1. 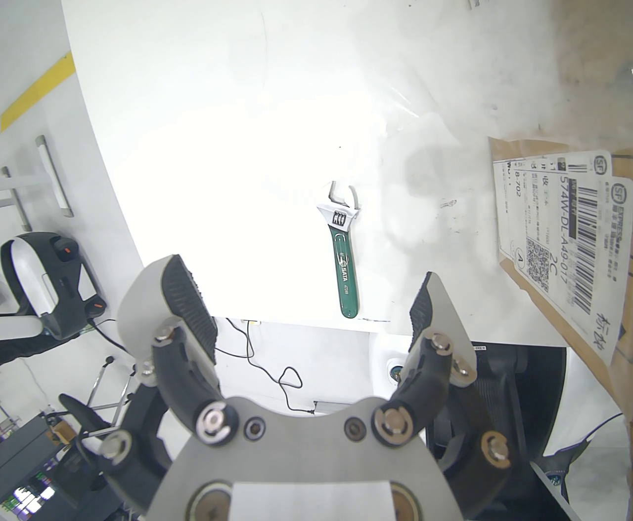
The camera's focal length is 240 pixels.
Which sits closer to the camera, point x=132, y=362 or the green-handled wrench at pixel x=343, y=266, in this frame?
Measured from the camera, the closer of point x=132, y=362 and the green-handled wrench at pixel x=343, y=266 is the green-handled wrench at pixel x=343, y=266.
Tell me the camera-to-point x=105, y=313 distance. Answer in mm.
Relative to the camera, point x=105, y=313 sits at a depth of 1675 millimeters.
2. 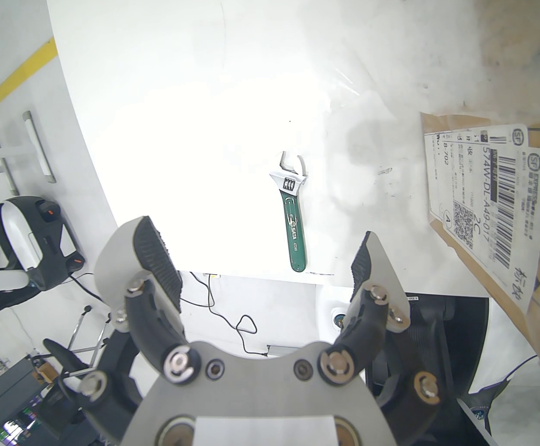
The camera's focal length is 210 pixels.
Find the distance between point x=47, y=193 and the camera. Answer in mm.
Point x=47, y=193 appears at a camera distance of 1398 millimeters.
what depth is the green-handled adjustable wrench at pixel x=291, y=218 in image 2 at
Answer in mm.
The green-handled adjustable wrench at pixel x=291, y=218 in image 2 lies at roughly 254 millimeters from the camera.
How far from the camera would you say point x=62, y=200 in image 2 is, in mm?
Seen from the camera, point x=62, y=200 in image 2 lies at a depth of 1371 millimeters.
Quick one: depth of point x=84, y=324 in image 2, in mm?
Point x=84, y=324 in image 2 has a depth from the camera of 1955 millimeters.
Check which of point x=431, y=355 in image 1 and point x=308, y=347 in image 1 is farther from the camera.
Looking at point x=431, y=355 in image 1 and point x=308, y=347 in image 1, the one further back is point x=308, y=347 in image 1.
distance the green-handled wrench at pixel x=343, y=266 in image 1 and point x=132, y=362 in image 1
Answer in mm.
The estimated distance from point x=132, y=362 in image 1 to the green-handled wrench at pixel x=343, y=266 in image 1 is 2329 millimeters.
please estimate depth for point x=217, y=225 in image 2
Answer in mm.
Point x=217, y=225 in image 2 has a depth from the camera of 298 millimeters.
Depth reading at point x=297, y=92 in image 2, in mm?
Point x=297, y=92 in image 2 is at a depth of 206 millimeters.
